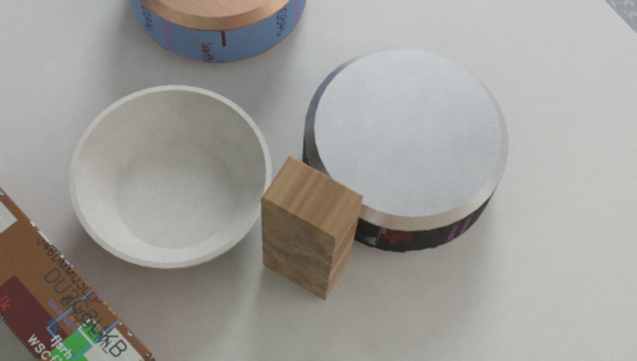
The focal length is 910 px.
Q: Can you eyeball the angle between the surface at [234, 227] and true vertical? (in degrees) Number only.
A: 39
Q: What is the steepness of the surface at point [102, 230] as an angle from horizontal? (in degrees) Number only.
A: 60
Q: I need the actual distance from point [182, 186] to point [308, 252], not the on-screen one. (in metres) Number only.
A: 0.08
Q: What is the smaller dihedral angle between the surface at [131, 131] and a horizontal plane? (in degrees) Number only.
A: 51
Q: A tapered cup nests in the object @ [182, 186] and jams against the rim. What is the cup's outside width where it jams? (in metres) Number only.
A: 0.08
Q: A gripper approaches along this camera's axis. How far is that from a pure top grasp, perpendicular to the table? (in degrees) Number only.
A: 24
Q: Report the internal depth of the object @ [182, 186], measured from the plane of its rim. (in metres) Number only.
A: 0.02
